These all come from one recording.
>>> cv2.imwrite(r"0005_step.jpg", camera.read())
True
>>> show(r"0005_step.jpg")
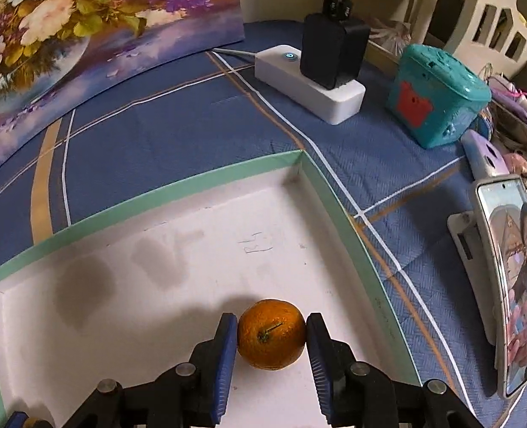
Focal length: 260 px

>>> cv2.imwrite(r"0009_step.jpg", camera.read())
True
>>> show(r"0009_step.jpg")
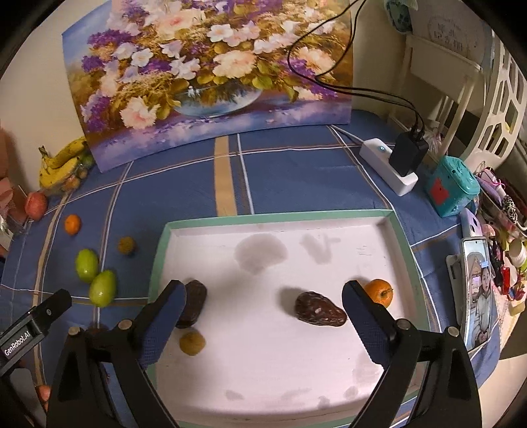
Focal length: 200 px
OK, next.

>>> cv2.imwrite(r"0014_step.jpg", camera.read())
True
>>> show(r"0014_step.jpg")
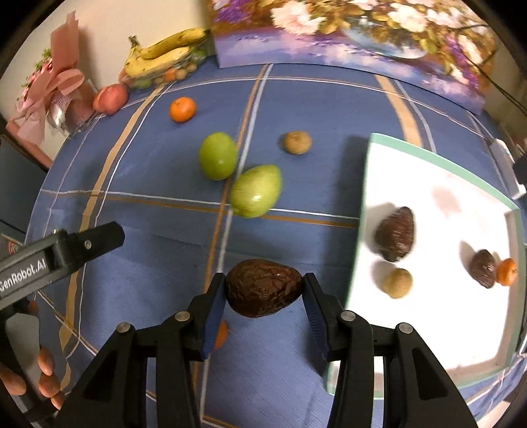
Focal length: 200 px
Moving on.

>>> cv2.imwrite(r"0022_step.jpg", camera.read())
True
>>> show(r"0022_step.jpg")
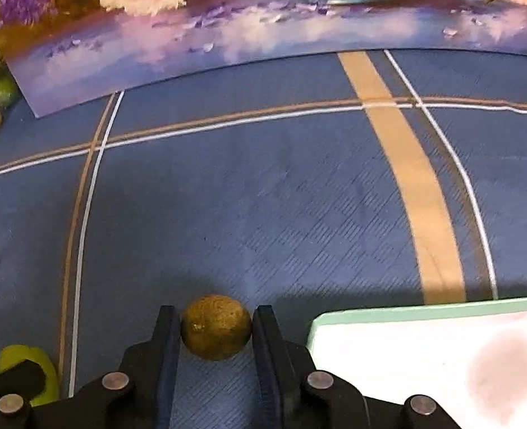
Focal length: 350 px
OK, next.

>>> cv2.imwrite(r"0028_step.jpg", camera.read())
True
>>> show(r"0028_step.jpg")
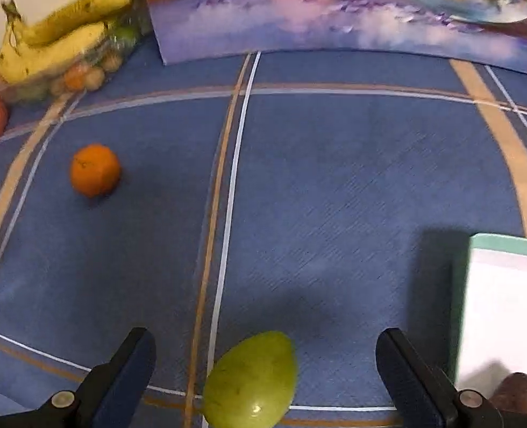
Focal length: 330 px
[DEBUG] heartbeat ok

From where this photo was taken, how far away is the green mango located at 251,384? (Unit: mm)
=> Roughly 120 mm.
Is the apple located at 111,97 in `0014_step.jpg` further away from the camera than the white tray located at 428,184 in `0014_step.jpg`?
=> Yes.
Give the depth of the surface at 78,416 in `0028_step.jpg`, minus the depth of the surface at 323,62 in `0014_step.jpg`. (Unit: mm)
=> -199 mm.
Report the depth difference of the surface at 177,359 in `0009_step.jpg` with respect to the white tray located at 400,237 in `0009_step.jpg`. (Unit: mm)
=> Roughly -42 mm.
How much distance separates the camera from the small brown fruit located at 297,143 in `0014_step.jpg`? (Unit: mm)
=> Roughly 183 mm.
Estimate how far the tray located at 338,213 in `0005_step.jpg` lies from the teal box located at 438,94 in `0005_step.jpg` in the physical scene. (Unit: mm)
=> Roughly 149 mm.
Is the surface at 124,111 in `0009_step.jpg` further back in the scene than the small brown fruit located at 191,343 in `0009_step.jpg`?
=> Yes.
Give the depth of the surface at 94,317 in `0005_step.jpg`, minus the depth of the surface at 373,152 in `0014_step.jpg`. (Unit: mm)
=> -45 mm.
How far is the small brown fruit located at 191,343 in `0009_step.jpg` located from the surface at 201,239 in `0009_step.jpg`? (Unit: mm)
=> Roughly 126 mm.
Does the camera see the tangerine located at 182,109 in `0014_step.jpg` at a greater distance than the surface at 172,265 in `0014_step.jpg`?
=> Yes.
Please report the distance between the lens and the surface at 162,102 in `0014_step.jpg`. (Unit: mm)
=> Roughly 279 mm.
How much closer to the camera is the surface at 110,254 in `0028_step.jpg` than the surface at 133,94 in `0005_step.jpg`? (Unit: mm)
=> 58 mm.
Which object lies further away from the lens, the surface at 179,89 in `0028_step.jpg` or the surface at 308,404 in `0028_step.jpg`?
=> The surface at 179,89 in `0028_step.jpg`.
